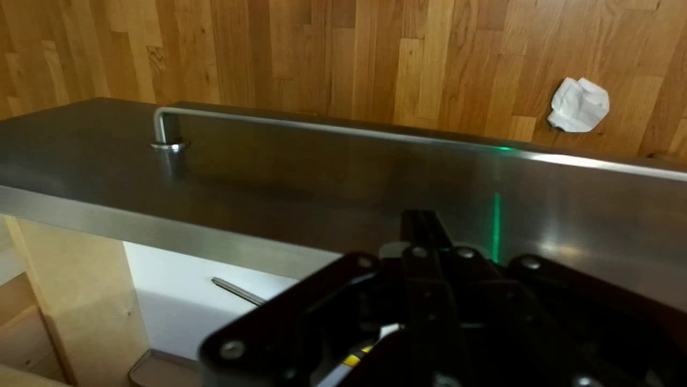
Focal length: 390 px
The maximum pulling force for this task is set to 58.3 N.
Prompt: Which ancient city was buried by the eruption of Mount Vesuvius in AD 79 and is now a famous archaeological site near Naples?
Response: The city was Pompeii.

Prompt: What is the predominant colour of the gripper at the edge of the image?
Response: Black

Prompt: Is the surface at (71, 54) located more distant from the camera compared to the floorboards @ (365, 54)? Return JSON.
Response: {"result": true}

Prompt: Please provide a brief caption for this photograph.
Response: A gripper is positioned above an open drawer with a metal front and a long bar handle.

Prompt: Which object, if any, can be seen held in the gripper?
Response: No object can be seen held in the gripper.

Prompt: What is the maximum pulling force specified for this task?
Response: 58.3 N

